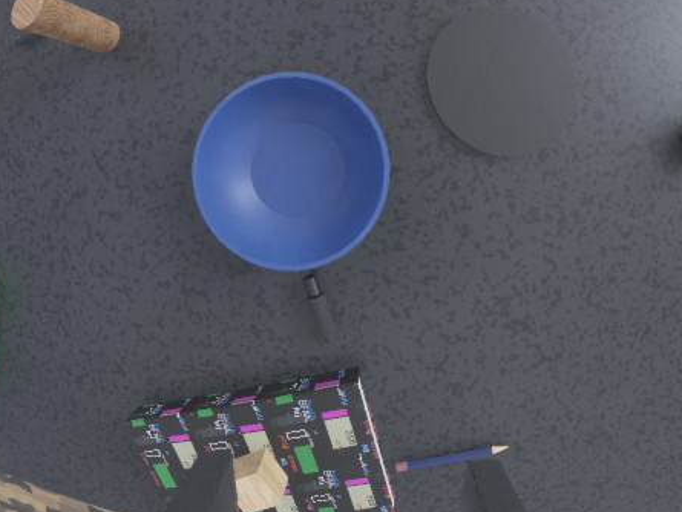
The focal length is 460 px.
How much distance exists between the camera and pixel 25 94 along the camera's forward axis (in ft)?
0.942

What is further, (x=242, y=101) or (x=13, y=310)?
(x=13, y=310)

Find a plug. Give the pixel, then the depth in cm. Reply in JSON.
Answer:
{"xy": [25, 39], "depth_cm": 27.0}

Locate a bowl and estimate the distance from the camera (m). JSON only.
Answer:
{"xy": [290, 170], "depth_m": 0.282}

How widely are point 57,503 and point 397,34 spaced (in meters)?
2.188

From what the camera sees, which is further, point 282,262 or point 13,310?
point 13,310

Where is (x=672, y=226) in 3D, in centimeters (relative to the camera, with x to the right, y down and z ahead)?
(23.8, -2.7, 27.1)

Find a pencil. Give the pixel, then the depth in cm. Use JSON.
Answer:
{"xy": [448, 459], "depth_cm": 31.4}

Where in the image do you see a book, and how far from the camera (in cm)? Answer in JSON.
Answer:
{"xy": [298, 439], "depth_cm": 29.9}

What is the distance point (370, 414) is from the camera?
0.316 m

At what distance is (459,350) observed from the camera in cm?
30.2

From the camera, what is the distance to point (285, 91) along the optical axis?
25.6 cm

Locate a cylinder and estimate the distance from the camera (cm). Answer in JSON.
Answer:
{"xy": [63, 22], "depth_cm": 21.2}

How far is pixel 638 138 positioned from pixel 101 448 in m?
0.496

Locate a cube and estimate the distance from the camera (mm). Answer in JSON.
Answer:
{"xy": [259, 482], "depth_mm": 275}

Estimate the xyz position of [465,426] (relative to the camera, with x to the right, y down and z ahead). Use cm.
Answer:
(9.2, 12.6, 31.4)

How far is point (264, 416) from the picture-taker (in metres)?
0.297

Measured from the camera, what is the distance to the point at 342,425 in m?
0.294

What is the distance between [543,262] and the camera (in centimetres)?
28.5

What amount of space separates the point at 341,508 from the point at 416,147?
0.264m

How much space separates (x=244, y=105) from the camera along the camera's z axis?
25.7 cm

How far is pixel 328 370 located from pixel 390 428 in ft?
0.214
